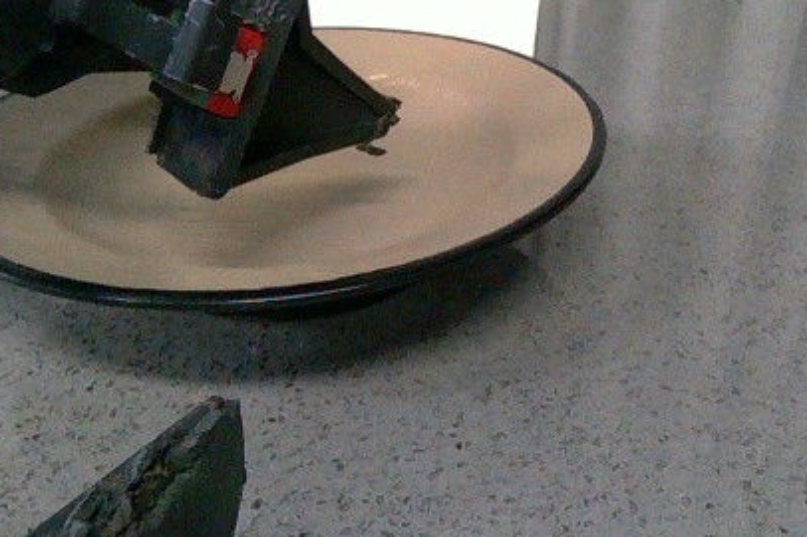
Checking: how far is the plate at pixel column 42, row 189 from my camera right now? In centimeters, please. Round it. 25 cm
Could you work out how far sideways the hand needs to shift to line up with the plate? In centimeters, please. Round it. left by 15 cm
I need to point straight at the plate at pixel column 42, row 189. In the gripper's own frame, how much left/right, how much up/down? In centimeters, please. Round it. left by 15 cm, down by 4 cm
